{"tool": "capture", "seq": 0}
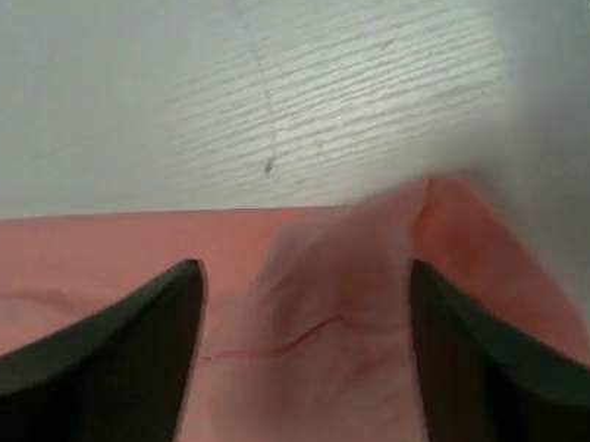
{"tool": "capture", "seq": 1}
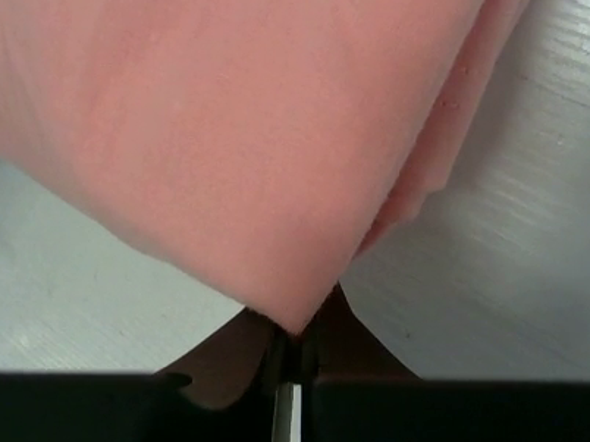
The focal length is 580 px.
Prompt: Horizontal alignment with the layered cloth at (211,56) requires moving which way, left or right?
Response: Left

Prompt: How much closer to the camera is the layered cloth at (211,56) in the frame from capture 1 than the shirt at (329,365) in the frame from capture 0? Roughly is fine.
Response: 5 inches

